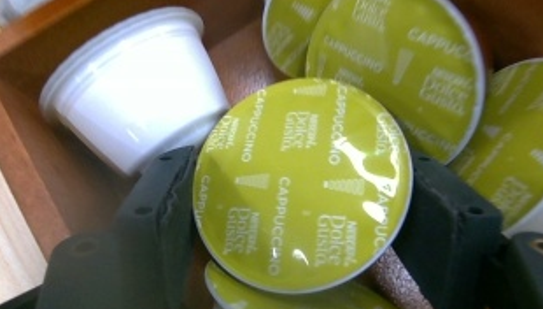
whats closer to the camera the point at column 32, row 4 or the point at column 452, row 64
the point at column 452, row 64
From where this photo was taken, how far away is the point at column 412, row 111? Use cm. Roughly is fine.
10cm
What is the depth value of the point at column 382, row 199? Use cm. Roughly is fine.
7cm
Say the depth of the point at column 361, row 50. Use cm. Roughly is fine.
11cm
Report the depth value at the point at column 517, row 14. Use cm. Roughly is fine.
10cm
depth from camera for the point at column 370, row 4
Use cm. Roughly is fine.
10cm
